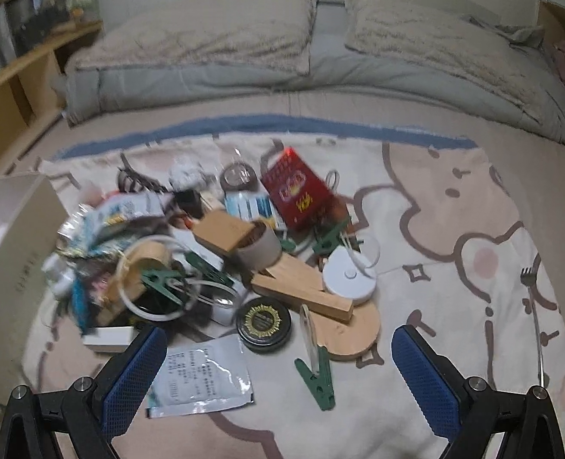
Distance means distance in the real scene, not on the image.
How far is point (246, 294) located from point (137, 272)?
9.0 centimetres

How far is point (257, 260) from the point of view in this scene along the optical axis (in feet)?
0.698

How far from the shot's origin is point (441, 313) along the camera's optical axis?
7.64 inches

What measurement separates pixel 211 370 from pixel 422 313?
0.602 feet

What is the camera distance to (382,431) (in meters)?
0.146

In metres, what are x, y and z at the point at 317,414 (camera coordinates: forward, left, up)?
(0.161, -0.027, -0.138)

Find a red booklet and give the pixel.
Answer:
(298, 191)

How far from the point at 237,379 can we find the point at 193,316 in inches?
2.51

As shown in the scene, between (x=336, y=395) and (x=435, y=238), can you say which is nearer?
(x=336, y=395)

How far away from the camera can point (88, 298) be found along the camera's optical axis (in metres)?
0.178

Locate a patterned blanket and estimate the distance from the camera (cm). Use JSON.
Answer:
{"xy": [429, 221], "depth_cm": 25.4}

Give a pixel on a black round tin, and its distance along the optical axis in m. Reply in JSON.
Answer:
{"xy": [263, 322], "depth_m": 0.196}

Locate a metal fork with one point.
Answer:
[535, 311]

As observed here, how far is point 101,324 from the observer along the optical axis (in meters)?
0.178

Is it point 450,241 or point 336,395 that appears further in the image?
point 450,241

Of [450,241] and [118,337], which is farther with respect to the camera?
[450,241]

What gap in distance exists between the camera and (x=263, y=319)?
198mm

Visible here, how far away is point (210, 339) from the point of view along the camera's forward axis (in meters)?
0.197

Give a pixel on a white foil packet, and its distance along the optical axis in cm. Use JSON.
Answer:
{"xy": [201, 378], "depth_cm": 17.9}

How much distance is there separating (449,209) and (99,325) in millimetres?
379

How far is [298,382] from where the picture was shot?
0.177 meters

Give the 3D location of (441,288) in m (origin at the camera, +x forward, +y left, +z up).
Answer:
(0.209, -0.148, -0.053)
